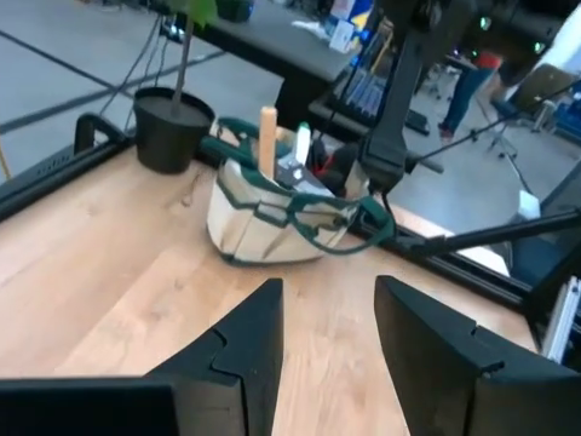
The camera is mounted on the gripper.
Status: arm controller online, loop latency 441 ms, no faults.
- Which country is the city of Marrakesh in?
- Morocco
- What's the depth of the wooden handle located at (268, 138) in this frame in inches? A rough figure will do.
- From the lens, the wooden handle located at (268, 138) is about 16 inches away.
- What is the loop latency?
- 441 ms
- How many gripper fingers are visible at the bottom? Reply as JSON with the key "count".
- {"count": 2}
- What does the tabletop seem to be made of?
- Light-coloured wood
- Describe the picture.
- A robot gripper points over a light wooden table holding a cream and green tool bag and a dark plant pot, with a robot arm and a cluttered room behind.
